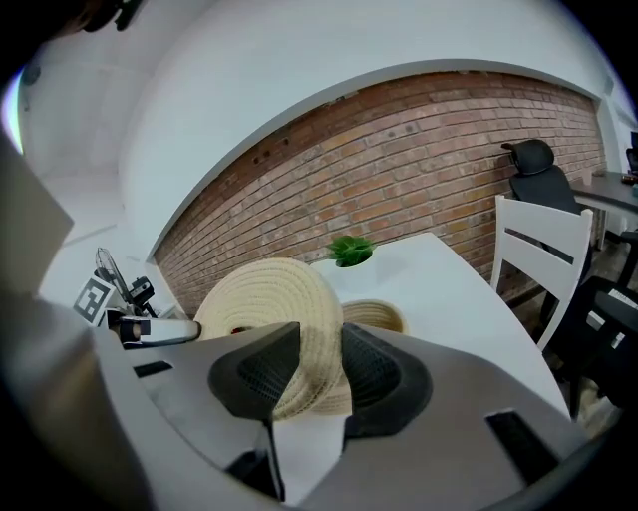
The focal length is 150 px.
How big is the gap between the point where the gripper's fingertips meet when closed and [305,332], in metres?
0.01

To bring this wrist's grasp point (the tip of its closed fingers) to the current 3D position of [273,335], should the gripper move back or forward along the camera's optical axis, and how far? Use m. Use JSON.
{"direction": "back", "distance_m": 0.022}

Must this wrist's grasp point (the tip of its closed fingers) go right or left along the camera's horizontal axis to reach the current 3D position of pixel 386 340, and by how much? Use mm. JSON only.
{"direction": "right", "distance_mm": 45}

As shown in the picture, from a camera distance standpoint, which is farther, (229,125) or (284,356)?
(229,125)

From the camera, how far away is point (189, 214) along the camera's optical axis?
100.6cm

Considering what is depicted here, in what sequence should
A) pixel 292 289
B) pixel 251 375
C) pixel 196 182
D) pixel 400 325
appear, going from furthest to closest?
pixel 196 182 → pixel 400 325 → pixel 292 289 → pixel 251 375

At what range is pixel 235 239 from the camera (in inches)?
37.00

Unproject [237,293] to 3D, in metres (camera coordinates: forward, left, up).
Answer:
(0.157, 0.094, -0.047)

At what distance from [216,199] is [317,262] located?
801 mm

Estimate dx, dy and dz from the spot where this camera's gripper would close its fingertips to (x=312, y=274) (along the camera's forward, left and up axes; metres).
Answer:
(0.025, 0.000, 0.034)

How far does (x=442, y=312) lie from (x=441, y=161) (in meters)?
0.63

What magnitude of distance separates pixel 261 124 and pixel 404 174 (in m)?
0.65

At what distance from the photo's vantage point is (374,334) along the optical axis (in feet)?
0.28

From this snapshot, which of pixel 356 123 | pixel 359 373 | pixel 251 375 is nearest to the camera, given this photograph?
pixel 251 375

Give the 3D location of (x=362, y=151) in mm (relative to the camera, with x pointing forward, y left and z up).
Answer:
(567, -182, 440)

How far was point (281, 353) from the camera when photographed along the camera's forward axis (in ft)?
0.28

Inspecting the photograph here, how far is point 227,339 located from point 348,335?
0.08 meters

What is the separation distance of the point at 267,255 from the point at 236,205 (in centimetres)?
36.8

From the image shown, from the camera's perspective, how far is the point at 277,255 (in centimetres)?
88.5

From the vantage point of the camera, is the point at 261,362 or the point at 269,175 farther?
the point at 269,175

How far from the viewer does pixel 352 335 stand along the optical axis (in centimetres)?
9.5

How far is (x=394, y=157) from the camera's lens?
0.54 metres

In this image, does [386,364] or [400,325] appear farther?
[400,325]

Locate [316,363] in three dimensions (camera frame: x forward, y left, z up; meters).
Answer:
(0.103, 0.003, -0.087)

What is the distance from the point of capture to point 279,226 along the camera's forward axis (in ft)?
2.65

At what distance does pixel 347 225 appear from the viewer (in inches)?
27.72

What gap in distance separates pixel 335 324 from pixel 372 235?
25.17 inches
